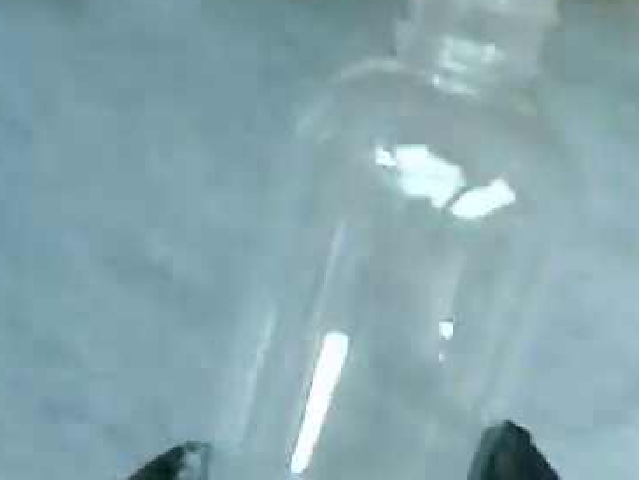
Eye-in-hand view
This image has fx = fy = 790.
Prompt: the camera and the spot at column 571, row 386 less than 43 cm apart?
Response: yes

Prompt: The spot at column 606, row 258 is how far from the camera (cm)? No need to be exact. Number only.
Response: 18

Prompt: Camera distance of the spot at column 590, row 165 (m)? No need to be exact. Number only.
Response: 0.17

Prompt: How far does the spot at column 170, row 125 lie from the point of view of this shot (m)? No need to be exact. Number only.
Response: 0.17

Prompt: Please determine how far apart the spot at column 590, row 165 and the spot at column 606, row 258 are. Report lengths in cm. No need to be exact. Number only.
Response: 2

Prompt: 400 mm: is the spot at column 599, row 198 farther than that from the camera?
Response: no

